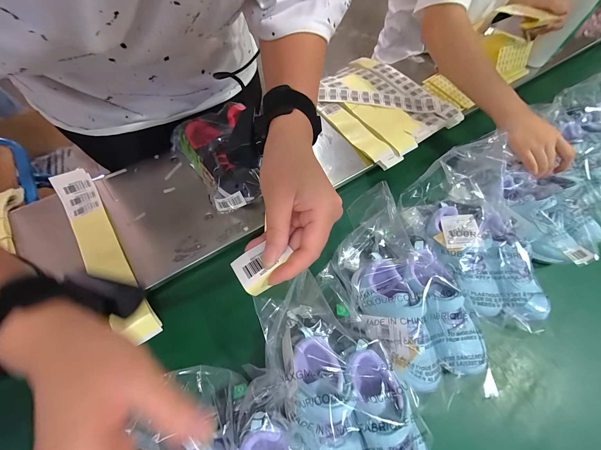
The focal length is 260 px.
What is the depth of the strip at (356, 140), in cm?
55.7
